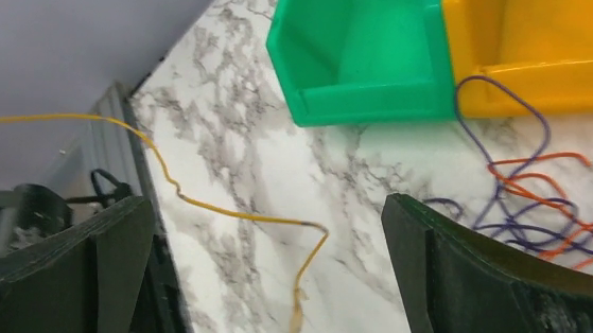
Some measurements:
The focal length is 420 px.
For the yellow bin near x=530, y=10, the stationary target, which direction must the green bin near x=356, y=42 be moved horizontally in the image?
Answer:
right
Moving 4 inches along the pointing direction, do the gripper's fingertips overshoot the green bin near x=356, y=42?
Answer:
no
